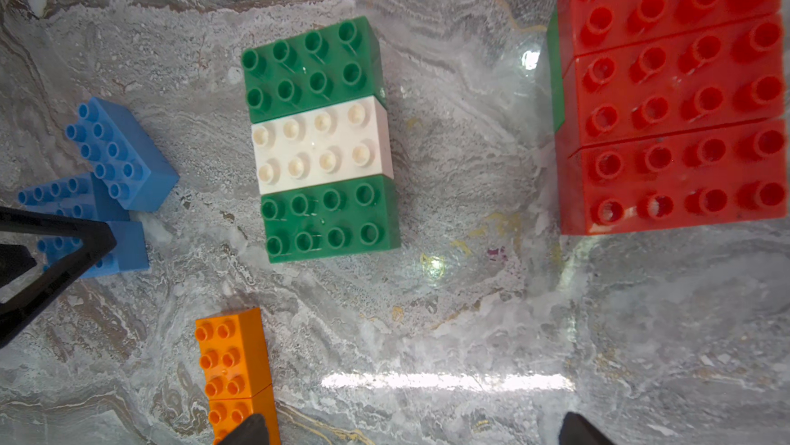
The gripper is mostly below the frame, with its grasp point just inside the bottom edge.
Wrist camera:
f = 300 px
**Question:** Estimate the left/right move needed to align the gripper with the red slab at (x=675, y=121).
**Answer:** 9.5 cm right.

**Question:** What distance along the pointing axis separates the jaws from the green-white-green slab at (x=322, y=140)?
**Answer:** 8.5 cm.

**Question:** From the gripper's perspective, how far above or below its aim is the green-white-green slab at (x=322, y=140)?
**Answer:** 7.1 cm up.

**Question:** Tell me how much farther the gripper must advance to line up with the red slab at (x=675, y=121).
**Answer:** 5.8 cm.

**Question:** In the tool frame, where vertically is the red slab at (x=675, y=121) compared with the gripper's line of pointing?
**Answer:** 8.0 cm up.

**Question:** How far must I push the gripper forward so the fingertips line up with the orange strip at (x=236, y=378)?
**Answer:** 7.0 cm.

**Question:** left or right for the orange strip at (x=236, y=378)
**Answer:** Left.

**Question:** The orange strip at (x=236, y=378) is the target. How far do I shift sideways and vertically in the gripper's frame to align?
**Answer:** 10.6 cm left and 5.3 cm down.

